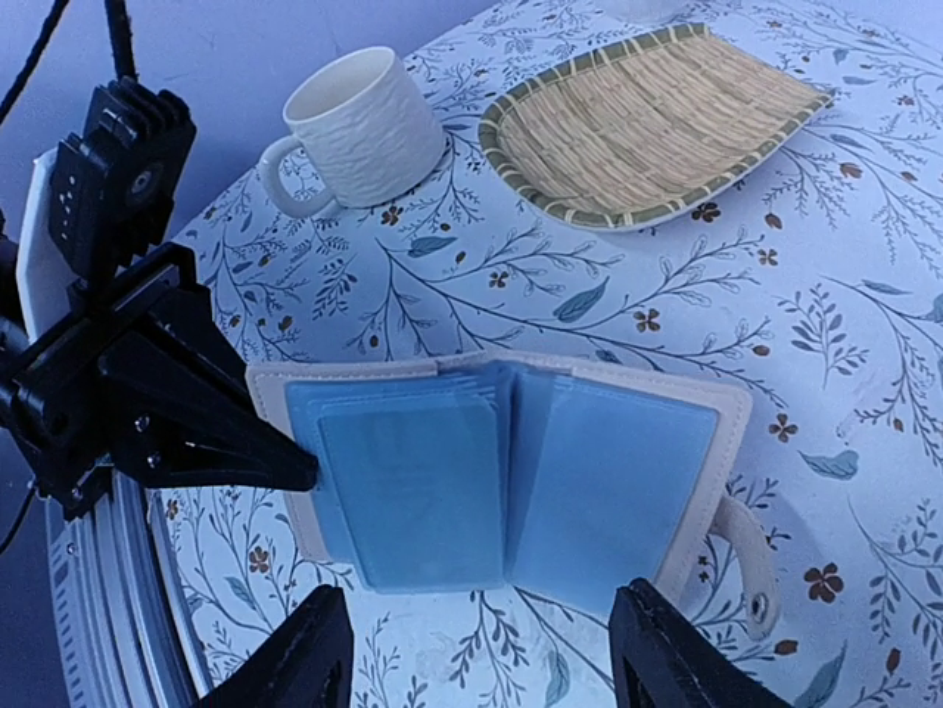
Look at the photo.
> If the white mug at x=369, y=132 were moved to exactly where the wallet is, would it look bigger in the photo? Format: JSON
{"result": "yes"}
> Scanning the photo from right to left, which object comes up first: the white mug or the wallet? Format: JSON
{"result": "the wallet"}
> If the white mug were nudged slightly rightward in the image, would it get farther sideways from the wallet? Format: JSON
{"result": "no"}
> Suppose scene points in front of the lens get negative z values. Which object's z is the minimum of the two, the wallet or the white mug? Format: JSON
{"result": "the white mug"}
